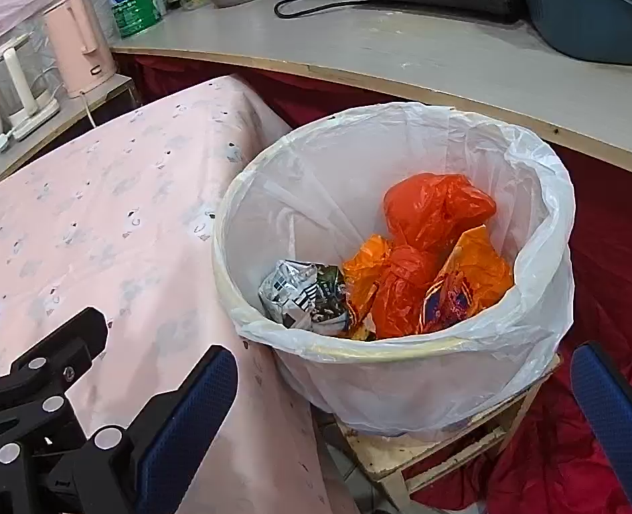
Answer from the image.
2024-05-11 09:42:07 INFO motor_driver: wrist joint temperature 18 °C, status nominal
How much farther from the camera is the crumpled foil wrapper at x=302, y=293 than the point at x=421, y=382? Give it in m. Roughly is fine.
0.09 metres

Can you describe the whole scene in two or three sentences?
A round bin lined with a white plastic bag sits on a wooden stool and holds a few crumpled wrappers and red plastic bags. To its left is a surface covered with a pale pink patterned cloth, and behind it is a grey tabletop with several items on it. Dark gripper fingers with blue pads reach in from the lower edges.

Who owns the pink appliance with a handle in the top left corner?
The photo can't show who owns it, so I can't tell.

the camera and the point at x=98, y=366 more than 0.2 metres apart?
yes

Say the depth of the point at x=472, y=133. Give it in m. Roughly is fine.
0.32 metres

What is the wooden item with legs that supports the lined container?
It is a wooden stool.

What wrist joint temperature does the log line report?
The log line reports a wrist joint temperature of 18 °C.

